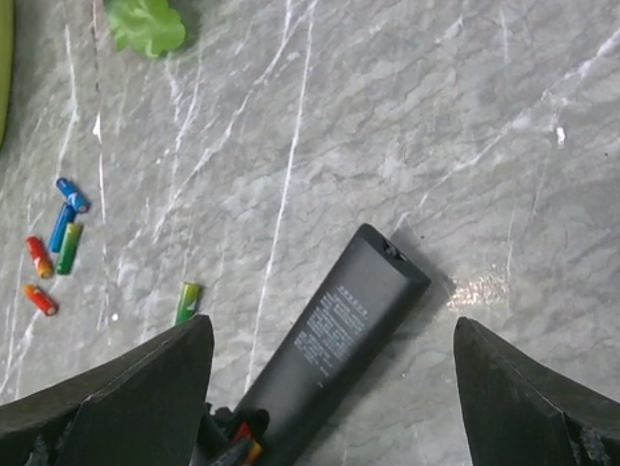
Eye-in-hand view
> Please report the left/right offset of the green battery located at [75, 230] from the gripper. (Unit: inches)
Left 8.7in.
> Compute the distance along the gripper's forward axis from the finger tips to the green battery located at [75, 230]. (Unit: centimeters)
Approximately 21.1cm.
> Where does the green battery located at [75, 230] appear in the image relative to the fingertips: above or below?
Above.
